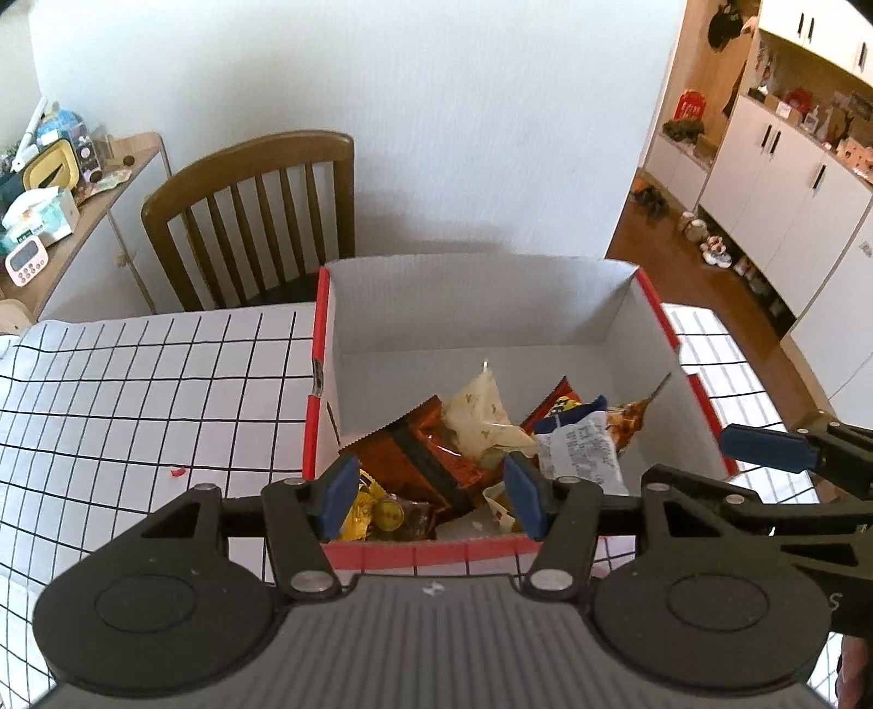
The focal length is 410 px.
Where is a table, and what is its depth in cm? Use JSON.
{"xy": [137, 393], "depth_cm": 34.2}
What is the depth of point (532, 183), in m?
1.027
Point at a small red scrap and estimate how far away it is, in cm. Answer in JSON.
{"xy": [178, 472], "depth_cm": 29.9}
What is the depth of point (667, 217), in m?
2.167
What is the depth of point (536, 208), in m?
1.094
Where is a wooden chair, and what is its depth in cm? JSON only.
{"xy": [265, 150], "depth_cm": 67.6}
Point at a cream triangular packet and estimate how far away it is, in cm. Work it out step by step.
Pixel: (480, 415)
Opposite edges: (456, 440), (505, 410)
Span in pixels = sqrt((505 - 456)^2 + (440 - 410)^2) = 57 px
Actual span: about 4.5 cm
Distance = focal length * actual span / span in pixels = 410 * 4.5 / 57 = 32.4 cm
